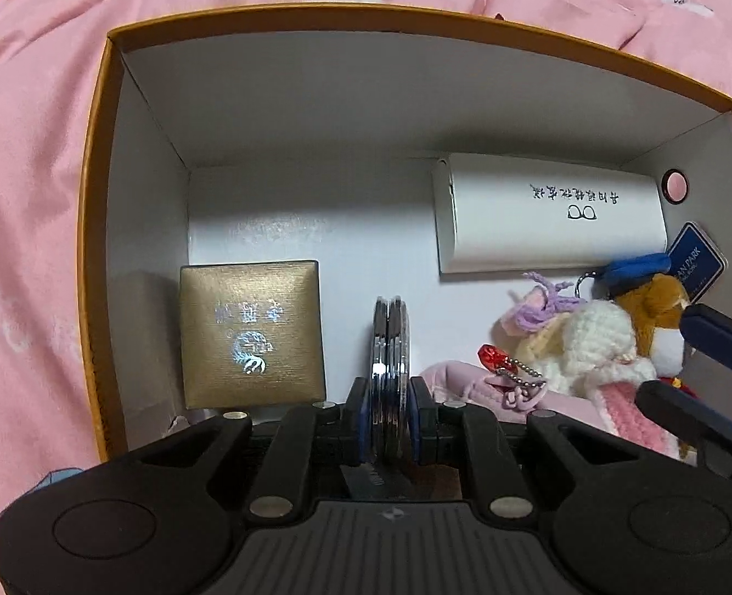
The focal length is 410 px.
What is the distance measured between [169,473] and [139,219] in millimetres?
97

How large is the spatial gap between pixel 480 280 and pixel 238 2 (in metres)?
0.212

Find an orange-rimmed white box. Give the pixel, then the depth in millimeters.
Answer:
[94,209], 91 millimeters

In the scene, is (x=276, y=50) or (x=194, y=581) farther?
(x=276, y=50)

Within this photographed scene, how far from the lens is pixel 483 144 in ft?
0.680

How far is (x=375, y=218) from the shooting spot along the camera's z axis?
0.211 meters

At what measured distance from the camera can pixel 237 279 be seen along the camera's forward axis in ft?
0.518

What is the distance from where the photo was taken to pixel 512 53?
12.4 centimetres

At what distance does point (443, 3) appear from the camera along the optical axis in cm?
21.9

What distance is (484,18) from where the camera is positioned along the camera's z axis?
0.354 ft

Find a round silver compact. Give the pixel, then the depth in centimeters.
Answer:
(394, 357), 13.7 centimeters

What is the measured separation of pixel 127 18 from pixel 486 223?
23.9cm

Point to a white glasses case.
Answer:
[549, 220]

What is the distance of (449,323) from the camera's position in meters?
0.210

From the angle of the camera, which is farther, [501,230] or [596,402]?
[501,230]

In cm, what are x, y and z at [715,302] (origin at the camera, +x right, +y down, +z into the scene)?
(21.2, 0.4, 18.1)

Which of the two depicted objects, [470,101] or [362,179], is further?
[362,179]

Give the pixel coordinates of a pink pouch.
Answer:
(456,382)

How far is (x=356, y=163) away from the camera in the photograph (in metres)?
0.212

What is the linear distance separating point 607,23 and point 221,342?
0.345 meters

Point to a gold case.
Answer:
(250, 333)

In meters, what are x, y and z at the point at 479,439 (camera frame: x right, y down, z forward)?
(0.024, 0.031, 0.082)
